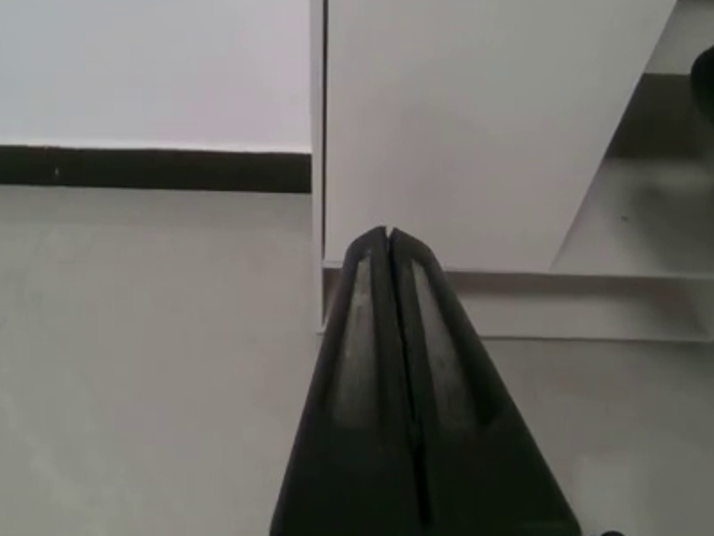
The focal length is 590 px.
Please tell me the depth of the point at (224, 38) as seen from the camera.
A. 23.1 inches B. 10.5 inches C. 4.8 inches
Answer: A. 23.1 inches
What distance separates the point at (165, 494) from the point at (672, 433)?
A. 41.0 inches B. 19.6 inches
Answer: B. 19.6 inches
Roughly how far is the point at (16, 136) from the point at (677, 338) in the actual scene?
A. 30.8 inches B. 55.4 inches
Answer: A. 30.8 inches
